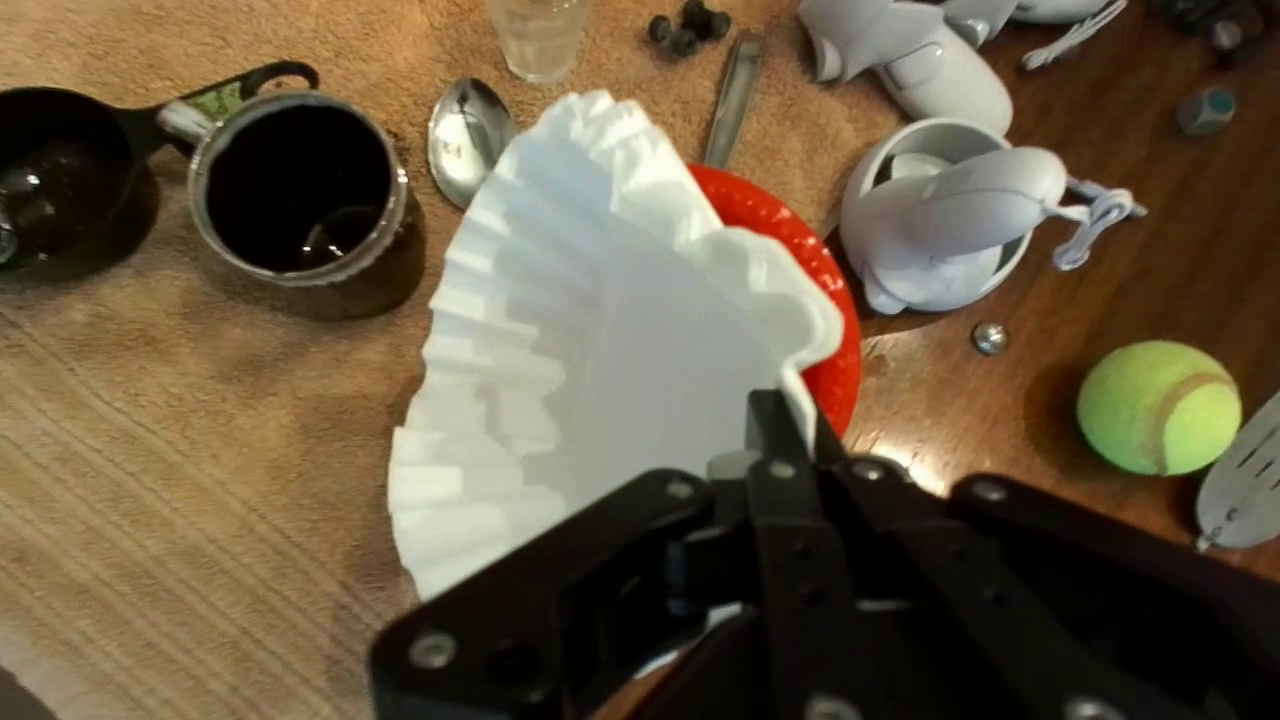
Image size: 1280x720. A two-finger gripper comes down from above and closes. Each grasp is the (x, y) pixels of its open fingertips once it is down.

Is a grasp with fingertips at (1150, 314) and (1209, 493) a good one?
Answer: Yes

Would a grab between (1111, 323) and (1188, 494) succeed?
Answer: Yes

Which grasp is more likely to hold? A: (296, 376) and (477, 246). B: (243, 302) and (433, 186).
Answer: B

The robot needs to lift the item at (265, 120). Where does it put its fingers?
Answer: [[211, 265], [403, 142]]

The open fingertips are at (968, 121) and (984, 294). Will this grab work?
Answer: Yes

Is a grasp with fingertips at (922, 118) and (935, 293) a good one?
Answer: No

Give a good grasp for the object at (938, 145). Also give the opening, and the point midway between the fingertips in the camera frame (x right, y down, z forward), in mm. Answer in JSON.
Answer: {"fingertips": [[999, 119], [1037, 302]], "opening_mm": 78, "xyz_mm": [148, -61, 293]}

